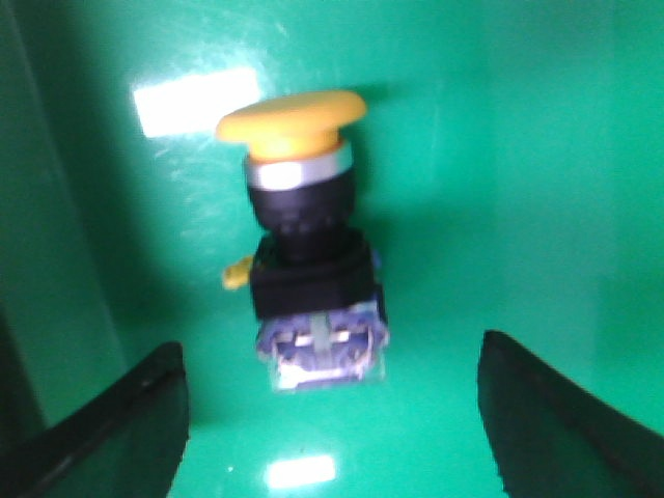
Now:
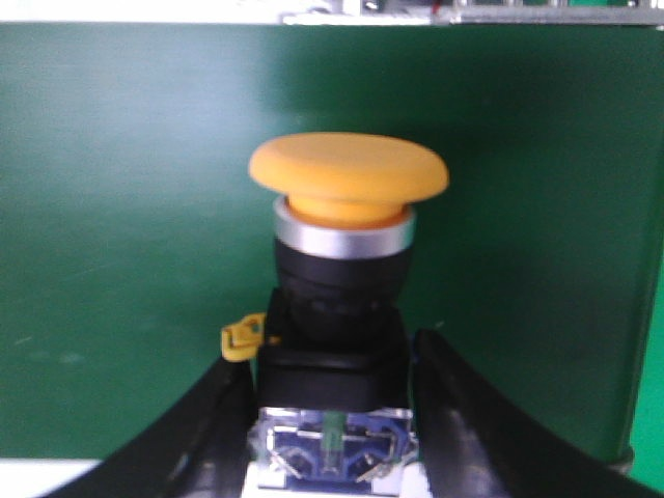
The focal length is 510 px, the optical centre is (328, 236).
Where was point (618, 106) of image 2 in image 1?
out of view
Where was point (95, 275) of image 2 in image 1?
out of view
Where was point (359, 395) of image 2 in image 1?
moved
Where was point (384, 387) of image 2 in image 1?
moved
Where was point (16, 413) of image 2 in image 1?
out of view
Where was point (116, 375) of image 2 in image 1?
out of view
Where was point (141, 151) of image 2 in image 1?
out of view
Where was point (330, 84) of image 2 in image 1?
out of view
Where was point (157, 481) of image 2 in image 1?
on the gripper
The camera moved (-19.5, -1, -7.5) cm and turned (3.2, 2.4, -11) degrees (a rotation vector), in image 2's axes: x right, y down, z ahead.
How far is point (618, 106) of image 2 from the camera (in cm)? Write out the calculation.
In image 1: out of view, so can't triangulate
Depth ≈ 15.7 cm
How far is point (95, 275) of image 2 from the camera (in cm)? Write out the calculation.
In image 1: out of view, so can't triangulate
Depth ≈ 17.0 cm
